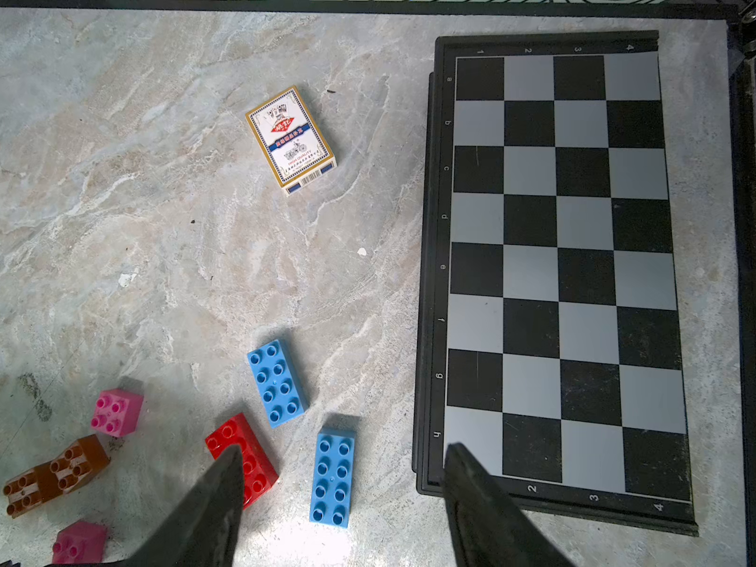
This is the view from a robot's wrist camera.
- Based on real dimensions, which is larger, the pink brick at pixel [117, 410] or the chessboard at pixel [548, 373]?
- the chessboard
- Would a person carrying the pink brick at pixel [117, 410] over to the chessboard at pixel [548, 373] have to move it toward the right or the left side of the photo?
- right
